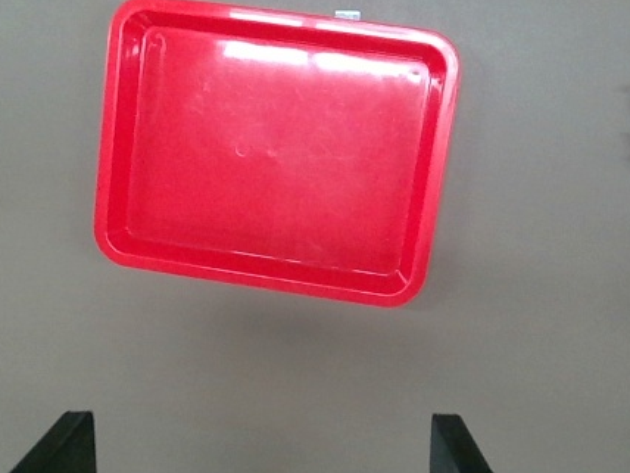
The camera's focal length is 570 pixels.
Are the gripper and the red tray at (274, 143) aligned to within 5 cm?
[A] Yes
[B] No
[B]
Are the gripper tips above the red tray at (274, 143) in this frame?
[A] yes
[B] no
[B]
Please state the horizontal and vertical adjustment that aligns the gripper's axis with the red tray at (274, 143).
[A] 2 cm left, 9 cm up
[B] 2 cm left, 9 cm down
[A]
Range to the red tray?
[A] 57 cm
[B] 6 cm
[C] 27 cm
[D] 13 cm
[A]
